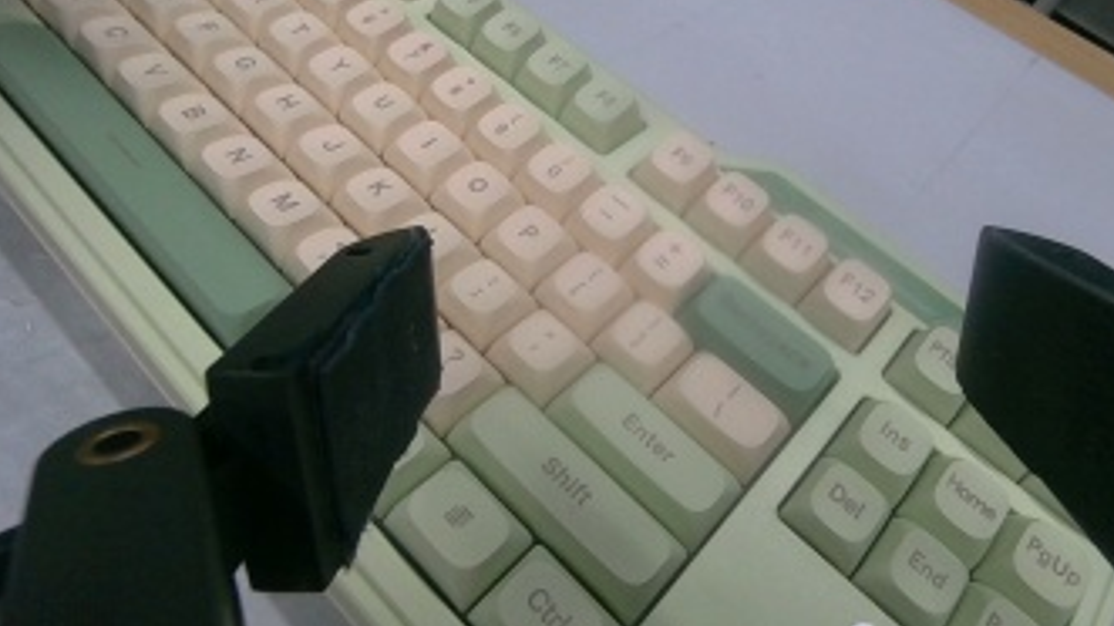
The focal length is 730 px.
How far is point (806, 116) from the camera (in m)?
0.288
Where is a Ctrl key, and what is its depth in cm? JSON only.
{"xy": [536, 614], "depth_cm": 12.6}
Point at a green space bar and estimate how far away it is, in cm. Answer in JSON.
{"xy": [220, 274], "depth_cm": 15.5}
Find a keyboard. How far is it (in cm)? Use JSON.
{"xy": [244, 89], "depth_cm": 18.9}
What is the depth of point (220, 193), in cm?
17.1
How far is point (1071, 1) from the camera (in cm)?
143.5
